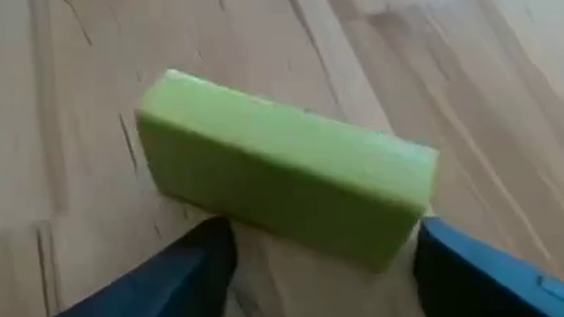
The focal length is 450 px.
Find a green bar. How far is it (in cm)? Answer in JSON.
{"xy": [287, 170], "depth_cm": 7.8}
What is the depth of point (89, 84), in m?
0.110
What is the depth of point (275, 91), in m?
0.115
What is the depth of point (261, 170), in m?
0.080
